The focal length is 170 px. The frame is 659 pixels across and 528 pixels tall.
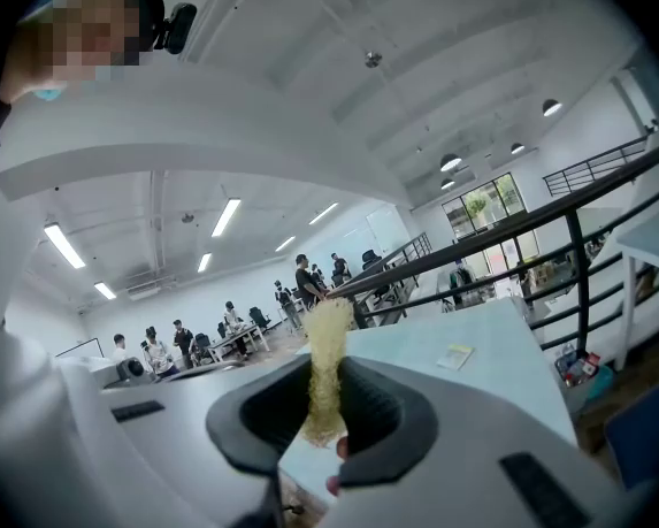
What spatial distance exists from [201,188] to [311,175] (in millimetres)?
2366

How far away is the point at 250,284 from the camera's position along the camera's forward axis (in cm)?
570.2

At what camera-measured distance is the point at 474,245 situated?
2.299 feet

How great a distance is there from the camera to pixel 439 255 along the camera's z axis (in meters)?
0.82

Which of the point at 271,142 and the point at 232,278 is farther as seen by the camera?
the point at 232,278

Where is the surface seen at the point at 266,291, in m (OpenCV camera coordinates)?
(-2.199, 0.951, 5.758)

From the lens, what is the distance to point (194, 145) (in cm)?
78.2

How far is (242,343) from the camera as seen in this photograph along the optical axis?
13.341 ft

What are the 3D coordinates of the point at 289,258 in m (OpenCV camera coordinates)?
(-1.363, -0.199, 5.765)

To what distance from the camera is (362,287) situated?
1.15 m

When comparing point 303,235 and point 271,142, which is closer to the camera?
point 271,142

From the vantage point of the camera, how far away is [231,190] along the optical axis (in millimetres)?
3119

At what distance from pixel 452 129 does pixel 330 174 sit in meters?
4.39

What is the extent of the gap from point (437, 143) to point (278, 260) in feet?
20.22

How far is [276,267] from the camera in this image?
5802 millimetres

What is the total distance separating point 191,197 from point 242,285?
3.64 meters

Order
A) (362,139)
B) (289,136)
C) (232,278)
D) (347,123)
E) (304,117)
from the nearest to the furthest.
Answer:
(289,136)
(304,117)
(347,123)
(362,139)
(232,278)

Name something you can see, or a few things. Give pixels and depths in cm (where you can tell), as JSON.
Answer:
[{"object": "table", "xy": [476, 358], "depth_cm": 36.2}, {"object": "sponge", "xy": [328, 358]}]
